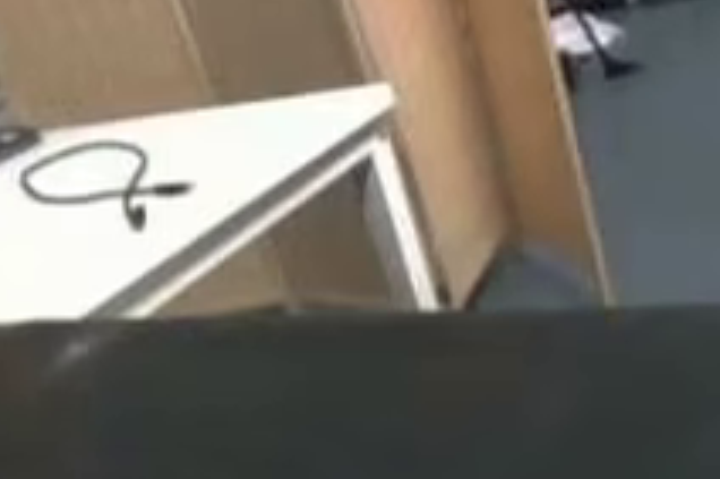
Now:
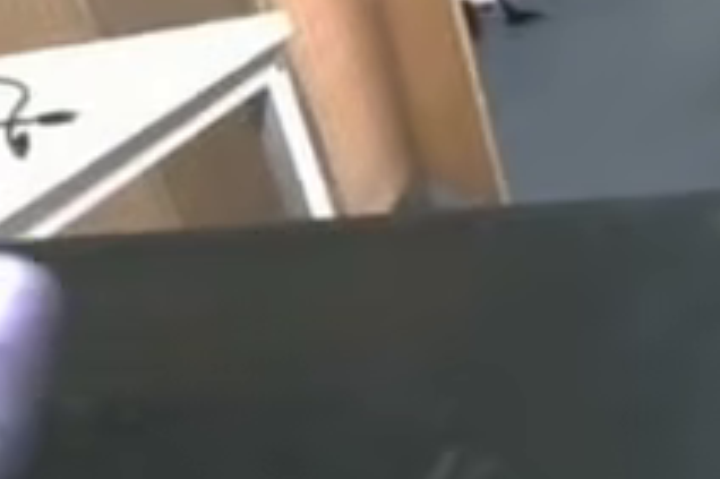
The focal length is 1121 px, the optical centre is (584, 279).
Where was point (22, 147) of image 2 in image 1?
[138, 219]
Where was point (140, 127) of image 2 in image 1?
[249, 199]
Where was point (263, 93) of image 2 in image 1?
[366, 162]
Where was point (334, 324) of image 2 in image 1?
[431, 428]
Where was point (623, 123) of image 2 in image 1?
[718, 179]
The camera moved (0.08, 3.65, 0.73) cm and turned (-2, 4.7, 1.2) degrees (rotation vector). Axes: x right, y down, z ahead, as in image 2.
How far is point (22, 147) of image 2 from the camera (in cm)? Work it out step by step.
Same point in image 1: (138, 219)
Lens distortion: small
With the camera's turn undone = (138, 219) rotated by (2, -4.7, -1.2) degrees = (25, 187)
Shift in y = 187 - 147 = 40 px
Pixels from centre = 187 - 279 = -92 px
Depth = (focal length * move down - pixels from centre * move ahead) / shift = (1121 * 3.65 - (-92) * 0.73) / 40 = (4091.65 - (-67.16)) / 40 = 4158.81 / 40 = 104.0 cm
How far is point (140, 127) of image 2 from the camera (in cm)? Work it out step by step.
Same point in image 1: (249, 199)
Lens distortion: small
With the camera's turn undone = (249, 199) rotated by (2, -4.7, -1.2) degrees = (143, 165)
Shift in y = 165 - 127 = 38 px
Pixels from centre = 165 - 279 = -114 px
Depth = (focal length * move down - pixels from centre * move ahead) / shift = (1121 * 3.65 - (-114) * 0.73) / 38 = (4091.65 - (-83.22)) / 38 = 4174.87 / 38 = 109.9 cm
